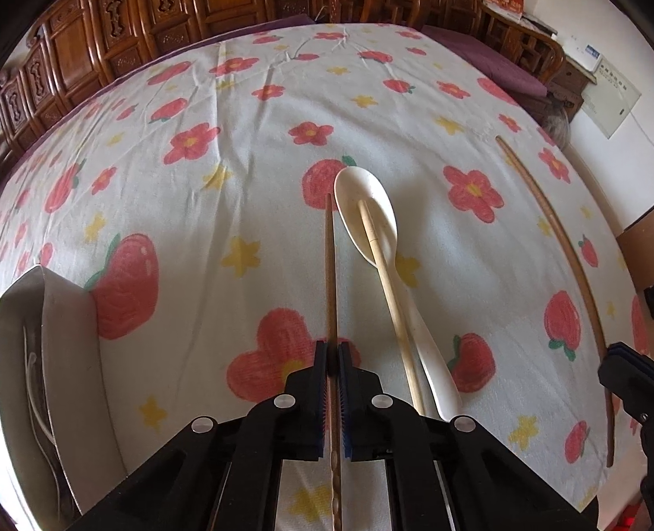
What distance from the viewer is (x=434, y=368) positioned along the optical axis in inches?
4.74

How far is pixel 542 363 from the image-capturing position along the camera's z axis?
0.12 metres

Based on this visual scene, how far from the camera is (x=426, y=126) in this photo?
0.21 metres

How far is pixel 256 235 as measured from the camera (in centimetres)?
15.9

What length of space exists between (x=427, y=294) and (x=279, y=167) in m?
0.13

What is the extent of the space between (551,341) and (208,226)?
9.86 inches

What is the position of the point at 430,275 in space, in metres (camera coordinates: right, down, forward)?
(0.061, 0.005, 0.149)

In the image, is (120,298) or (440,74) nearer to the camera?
(120,298)

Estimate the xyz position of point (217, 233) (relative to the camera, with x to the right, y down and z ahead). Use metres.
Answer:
(-0.070, -0.021, 0.159)

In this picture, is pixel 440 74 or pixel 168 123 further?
pixel 440 74

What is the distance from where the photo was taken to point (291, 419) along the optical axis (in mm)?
72

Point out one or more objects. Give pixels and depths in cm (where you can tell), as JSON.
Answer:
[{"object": "pale bamboo chopstick", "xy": [386, 292], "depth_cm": 13.9}, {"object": "cream spoon", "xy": [382, 206], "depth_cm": 15.3}, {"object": "dark brown chopstick", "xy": [330, 266], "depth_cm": 15.1}, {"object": "grey-white open container", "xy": [52, 357]}]

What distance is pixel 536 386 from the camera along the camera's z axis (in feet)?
0.39

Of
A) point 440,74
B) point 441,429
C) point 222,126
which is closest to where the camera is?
point 441,429

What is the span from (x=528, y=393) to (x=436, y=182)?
0.532ft

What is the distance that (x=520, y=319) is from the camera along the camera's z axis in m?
0.14

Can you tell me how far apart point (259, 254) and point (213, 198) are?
2.34 inches

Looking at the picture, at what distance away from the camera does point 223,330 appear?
0.14m
